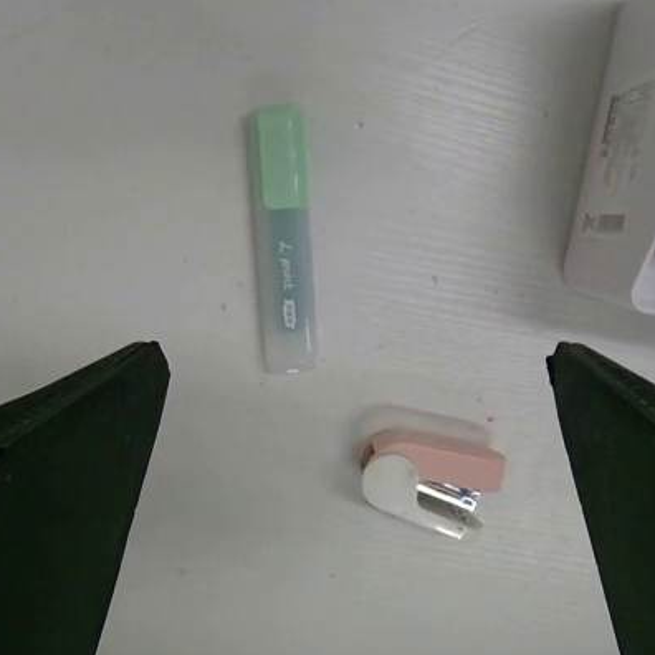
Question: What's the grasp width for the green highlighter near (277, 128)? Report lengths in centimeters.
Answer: ~2.4 cm.

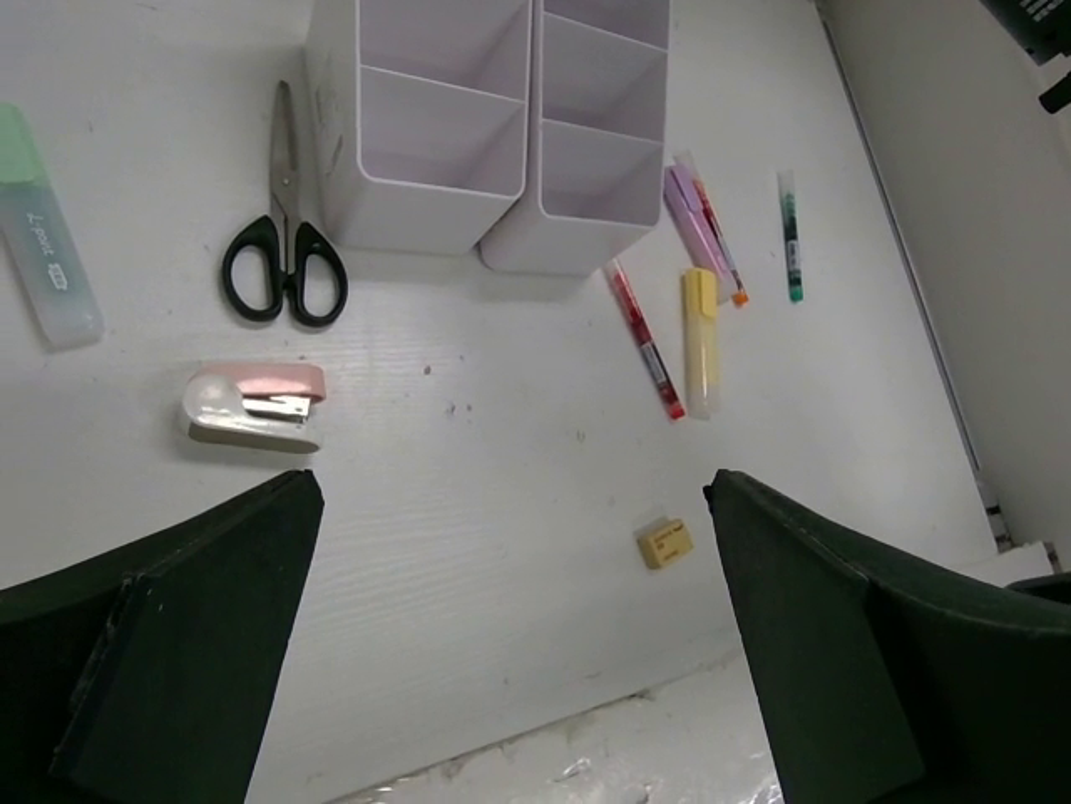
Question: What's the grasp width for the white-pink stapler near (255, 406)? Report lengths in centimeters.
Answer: ~4.0 cm.

